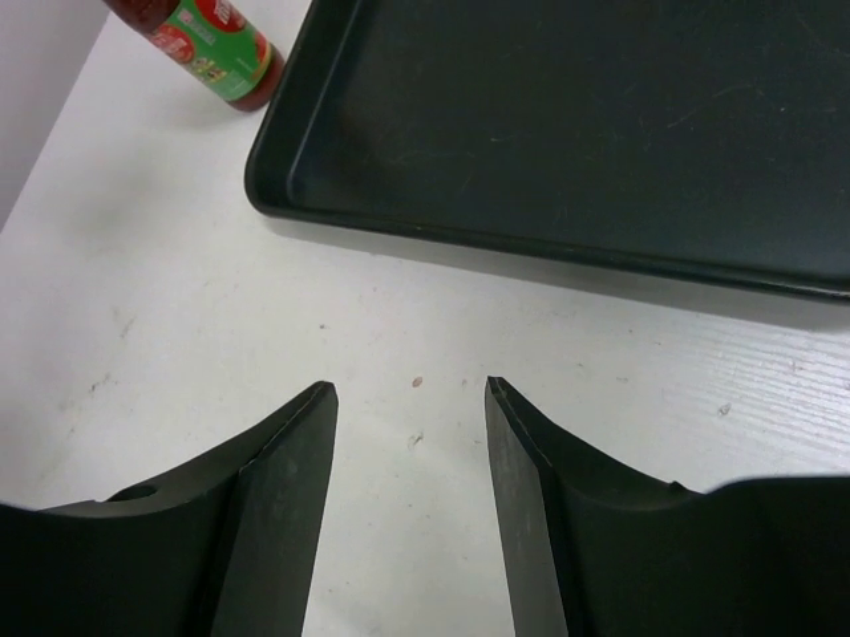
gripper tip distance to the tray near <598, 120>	0.17 m.
